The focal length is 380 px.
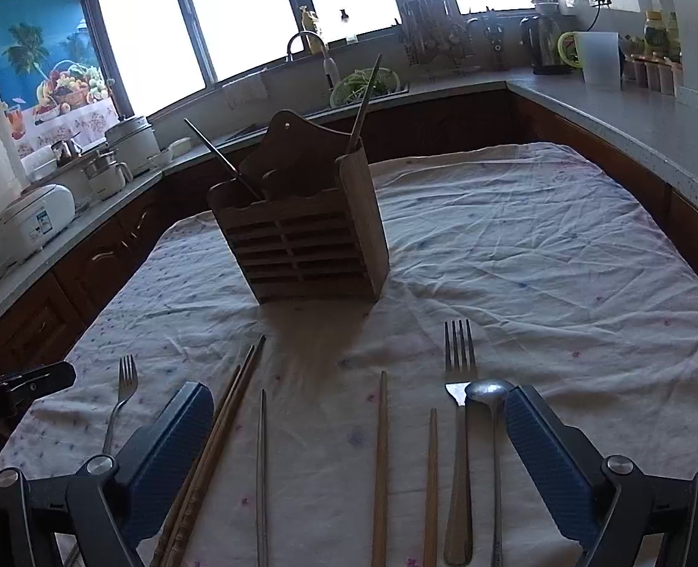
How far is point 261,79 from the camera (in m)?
1.668

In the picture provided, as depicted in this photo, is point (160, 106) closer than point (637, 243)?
No

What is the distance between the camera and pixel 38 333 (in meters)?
0.832

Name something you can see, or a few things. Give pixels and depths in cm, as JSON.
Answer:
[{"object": "slatted wooden utensil holder", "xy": [305, 244], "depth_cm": 34.4}, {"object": "spoon", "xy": [489, 392], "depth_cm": 23.2}]

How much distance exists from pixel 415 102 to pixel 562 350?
1.145 m

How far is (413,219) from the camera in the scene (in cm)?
47.2

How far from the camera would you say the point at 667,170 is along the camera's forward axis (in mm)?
325

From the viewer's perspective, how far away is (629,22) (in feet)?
2.655

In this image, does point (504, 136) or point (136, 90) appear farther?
point (136, 90)

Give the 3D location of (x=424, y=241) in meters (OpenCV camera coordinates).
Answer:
(0.086, -0.047, 0.419)

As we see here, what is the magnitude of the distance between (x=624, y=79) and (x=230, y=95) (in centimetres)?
176.7

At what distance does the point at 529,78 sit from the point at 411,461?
126.4 cm

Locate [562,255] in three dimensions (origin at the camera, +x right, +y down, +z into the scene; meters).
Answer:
(0.208, -0.027, 0.326)

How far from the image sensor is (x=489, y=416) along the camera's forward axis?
0.219 metres

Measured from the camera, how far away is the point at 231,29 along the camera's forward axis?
1.712m

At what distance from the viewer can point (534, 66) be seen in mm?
1061

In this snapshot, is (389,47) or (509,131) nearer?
(509,131)

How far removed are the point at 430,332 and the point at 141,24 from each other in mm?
2554
